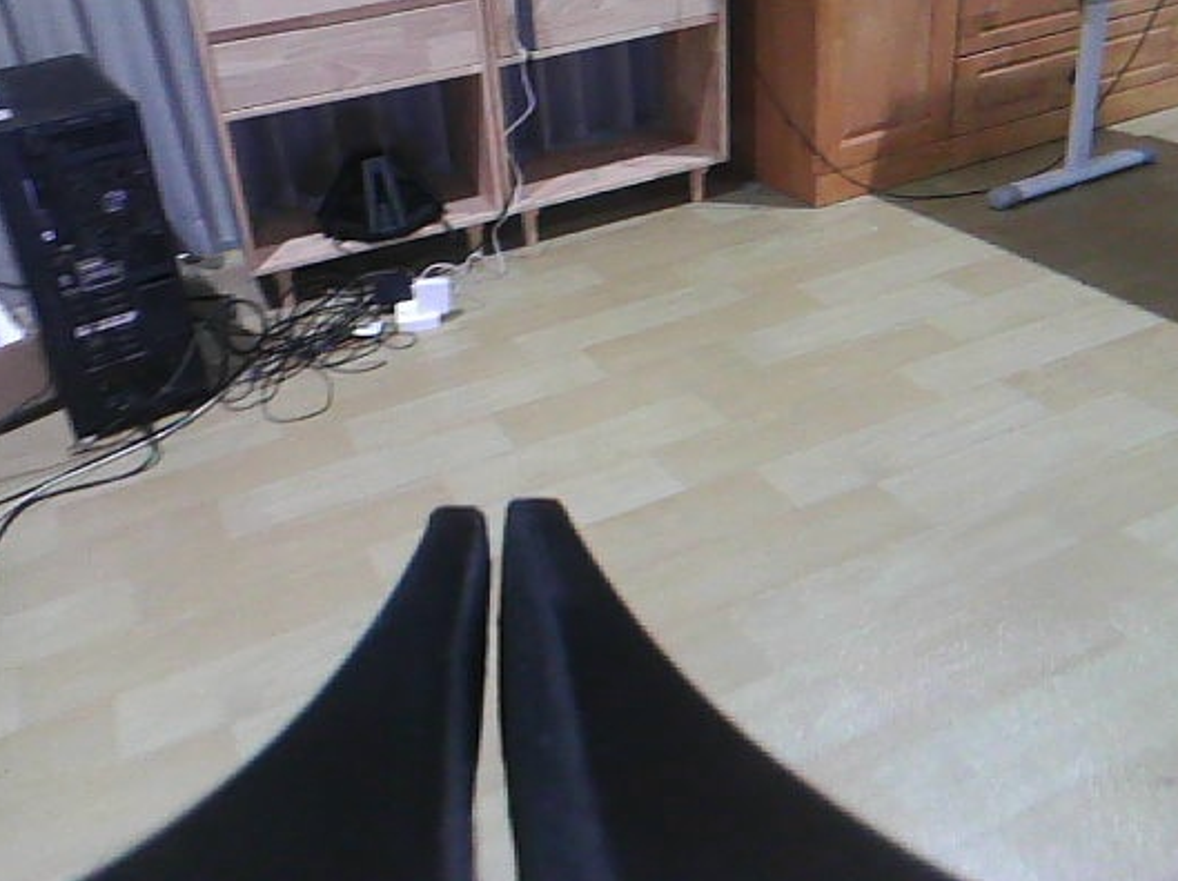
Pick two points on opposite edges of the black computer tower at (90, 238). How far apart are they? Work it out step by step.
Actual size ≈ 24.1 cm
Opposite edges: (19, 262), (162, 214)
Size in the image = √((162 - 19)² + (262 - 214)²) = 151 px
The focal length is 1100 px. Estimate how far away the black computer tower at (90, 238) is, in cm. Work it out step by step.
Depth = focal length × actual size / size in the image = 1100 × 24.1 / 151 = 175.6 cm
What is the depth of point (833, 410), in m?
1.819
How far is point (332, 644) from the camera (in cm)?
144.9
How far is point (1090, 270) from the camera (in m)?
2.167
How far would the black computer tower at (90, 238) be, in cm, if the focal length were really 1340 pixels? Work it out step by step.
Depth = focal length × actual size / size in the image = 1340 × 24.1 / 151 = 213.9 cm
